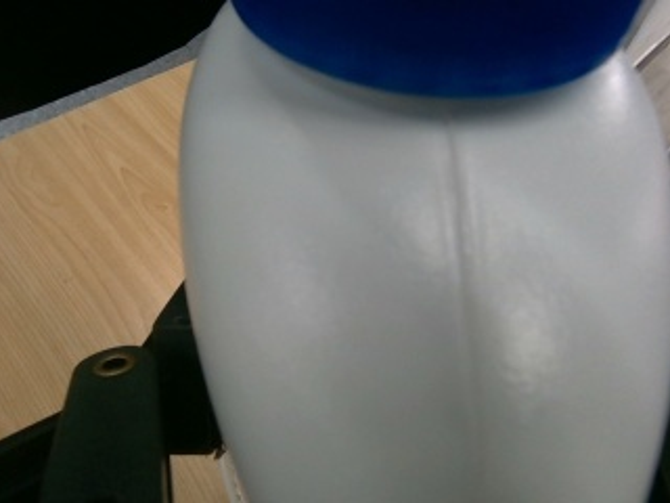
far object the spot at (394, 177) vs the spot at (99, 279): spot at (99, 279)
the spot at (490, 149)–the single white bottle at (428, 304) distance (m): 0.024
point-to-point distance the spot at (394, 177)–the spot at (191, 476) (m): 0.256
